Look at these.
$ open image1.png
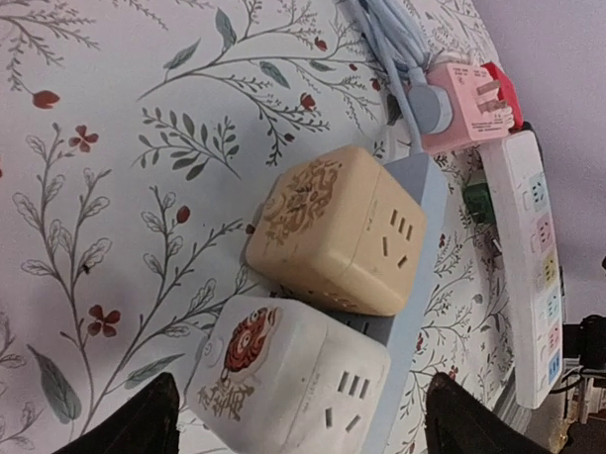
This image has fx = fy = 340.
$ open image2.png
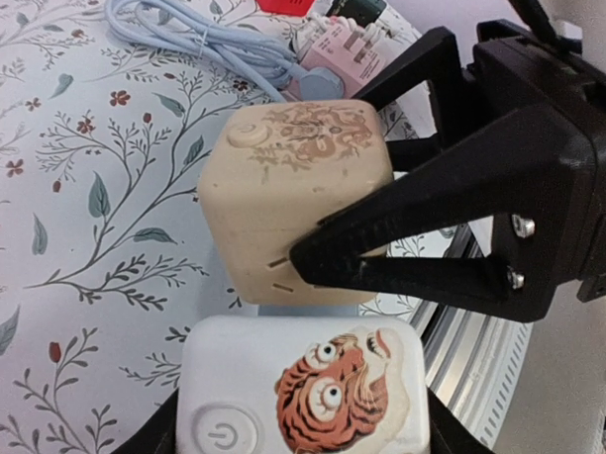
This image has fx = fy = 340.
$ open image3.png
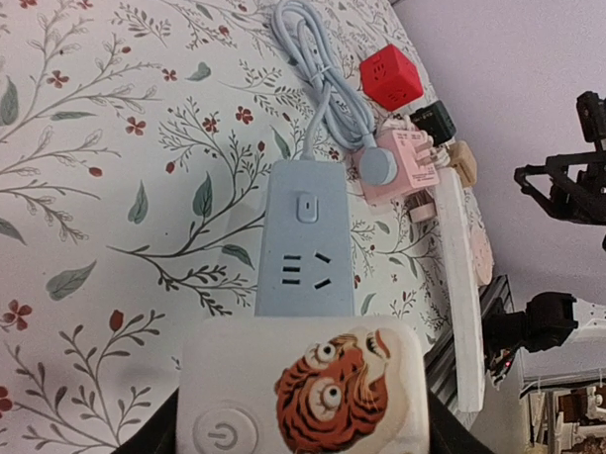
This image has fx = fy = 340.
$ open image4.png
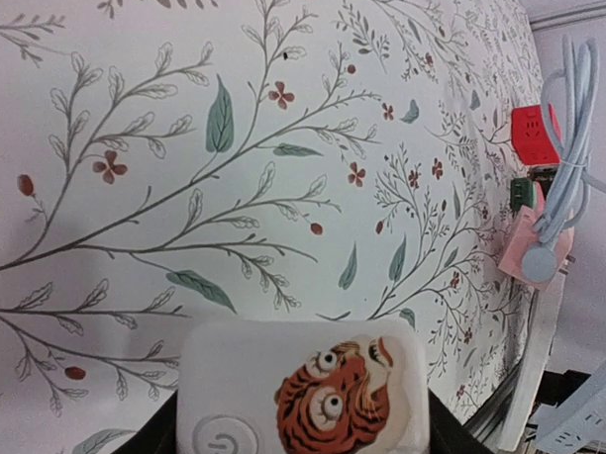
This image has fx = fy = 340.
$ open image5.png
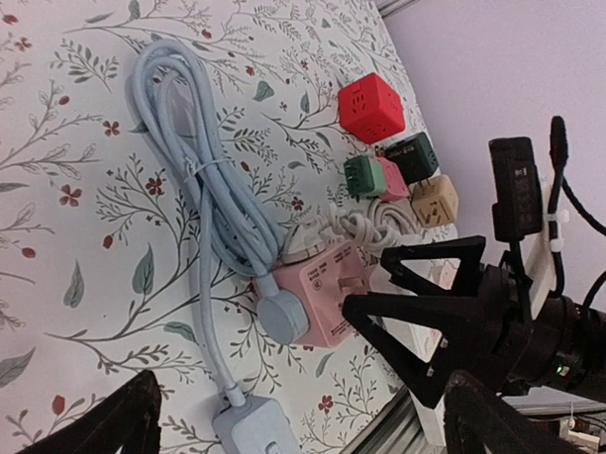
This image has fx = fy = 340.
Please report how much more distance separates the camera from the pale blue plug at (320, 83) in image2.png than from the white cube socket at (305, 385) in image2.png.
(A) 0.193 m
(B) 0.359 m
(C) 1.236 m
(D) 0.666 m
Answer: A
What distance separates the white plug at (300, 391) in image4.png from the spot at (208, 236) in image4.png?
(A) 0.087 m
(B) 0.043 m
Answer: A
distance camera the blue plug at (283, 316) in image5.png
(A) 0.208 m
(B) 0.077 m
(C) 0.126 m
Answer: A
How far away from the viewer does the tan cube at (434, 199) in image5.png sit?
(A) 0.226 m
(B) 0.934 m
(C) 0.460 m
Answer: C
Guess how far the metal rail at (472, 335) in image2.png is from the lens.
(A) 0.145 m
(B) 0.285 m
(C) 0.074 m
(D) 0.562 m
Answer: B
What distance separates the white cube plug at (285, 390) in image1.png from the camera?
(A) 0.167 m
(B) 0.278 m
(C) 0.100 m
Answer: C
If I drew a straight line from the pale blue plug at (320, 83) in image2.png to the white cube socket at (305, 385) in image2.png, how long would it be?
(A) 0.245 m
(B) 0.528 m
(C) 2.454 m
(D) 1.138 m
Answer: A
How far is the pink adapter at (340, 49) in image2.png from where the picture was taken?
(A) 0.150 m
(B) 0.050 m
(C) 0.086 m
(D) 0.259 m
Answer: D
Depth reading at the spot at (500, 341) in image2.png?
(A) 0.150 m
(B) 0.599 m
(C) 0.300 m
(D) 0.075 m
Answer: C
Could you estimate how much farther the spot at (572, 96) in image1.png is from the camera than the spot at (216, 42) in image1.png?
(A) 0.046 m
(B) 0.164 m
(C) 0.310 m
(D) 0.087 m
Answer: C
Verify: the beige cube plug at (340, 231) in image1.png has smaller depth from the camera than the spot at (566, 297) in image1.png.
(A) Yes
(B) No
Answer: A
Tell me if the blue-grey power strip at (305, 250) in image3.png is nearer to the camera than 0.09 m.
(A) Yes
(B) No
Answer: B
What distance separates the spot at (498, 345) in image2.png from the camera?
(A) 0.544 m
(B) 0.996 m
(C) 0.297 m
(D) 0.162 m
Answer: C
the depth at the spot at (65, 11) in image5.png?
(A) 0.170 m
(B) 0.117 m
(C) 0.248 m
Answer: A
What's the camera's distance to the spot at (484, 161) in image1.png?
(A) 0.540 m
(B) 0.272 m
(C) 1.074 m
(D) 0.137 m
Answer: B
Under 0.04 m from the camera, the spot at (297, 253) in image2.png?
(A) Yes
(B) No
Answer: B
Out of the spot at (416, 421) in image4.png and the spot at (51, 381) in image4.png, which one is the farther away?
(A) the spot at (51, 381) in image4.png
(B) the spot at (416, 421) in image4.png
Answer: A
